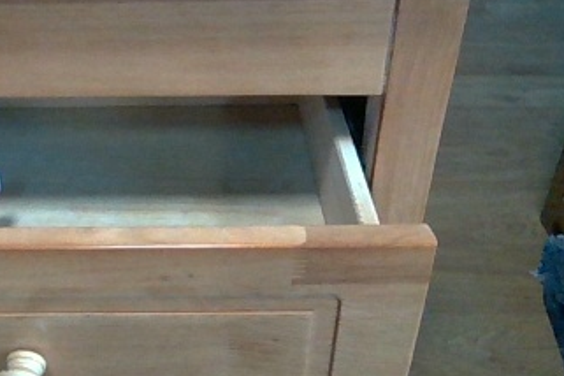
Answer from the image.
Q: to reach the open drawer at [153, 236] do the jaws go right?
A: no
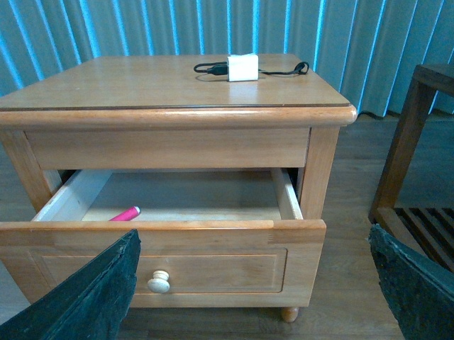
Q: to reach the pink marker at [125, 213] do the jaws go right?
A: no
